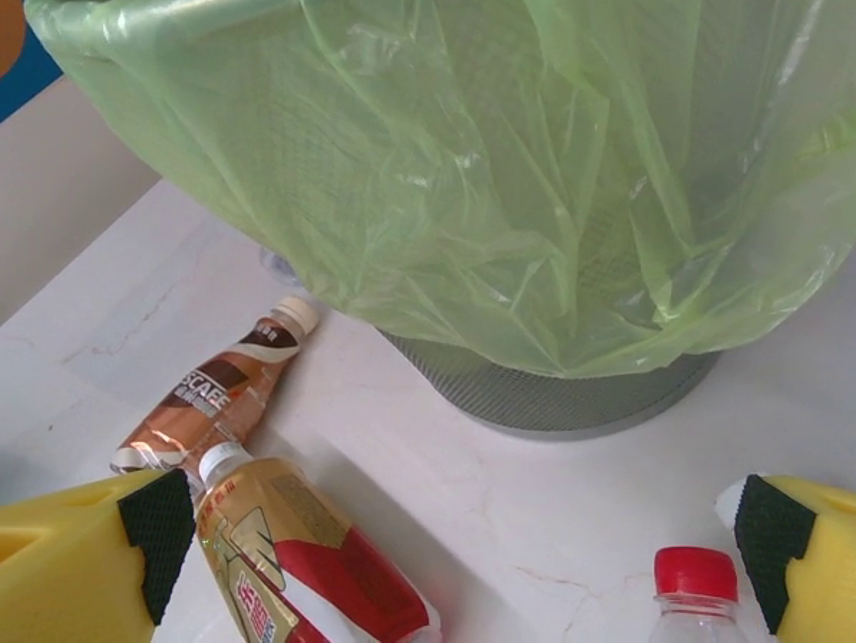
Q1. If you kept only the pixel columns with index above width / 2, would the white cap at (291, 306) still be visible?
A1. no

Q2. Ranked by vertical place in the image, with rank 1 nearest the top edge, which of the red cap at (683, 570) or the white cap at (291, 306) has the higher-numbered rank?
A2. the red cap

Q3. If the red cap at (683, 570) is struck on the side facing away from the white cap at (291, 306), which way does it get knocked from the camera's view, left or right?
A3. left

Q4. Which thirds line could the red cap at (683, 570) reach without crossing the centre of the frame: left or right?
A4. right

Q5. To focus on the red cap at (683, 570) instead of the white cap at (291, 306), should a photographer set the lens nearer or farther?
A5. nearer

